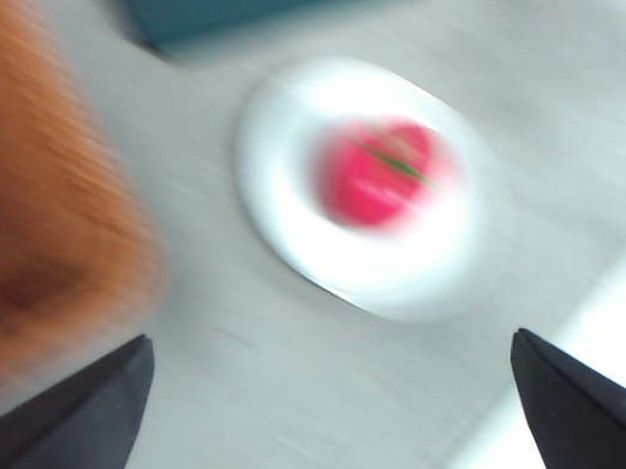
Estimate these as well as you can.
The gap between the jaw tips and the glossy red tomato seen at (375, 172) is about 24.7 cm.
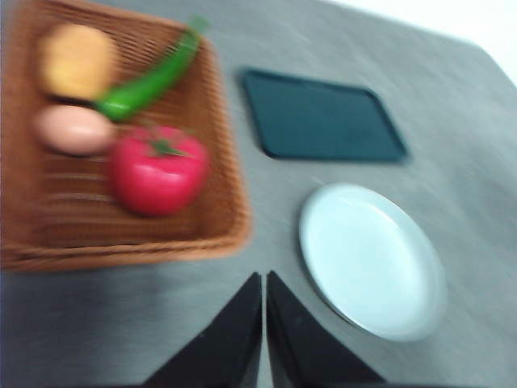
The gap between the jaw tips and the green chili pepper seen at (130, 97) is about 30.8 cm.
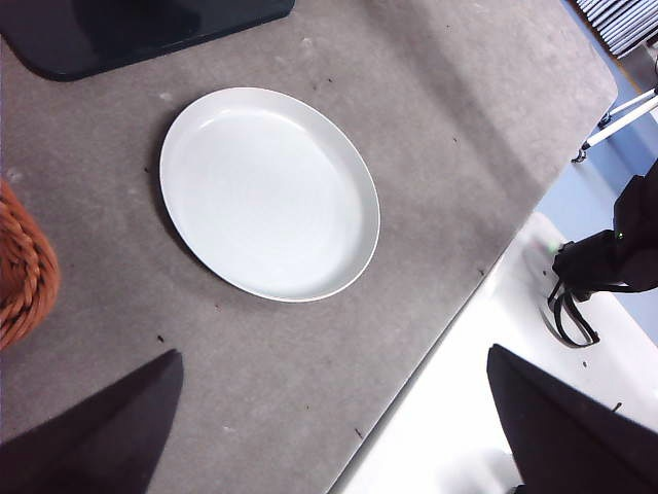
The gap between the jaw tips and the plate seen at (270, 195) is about 27.5 cm.
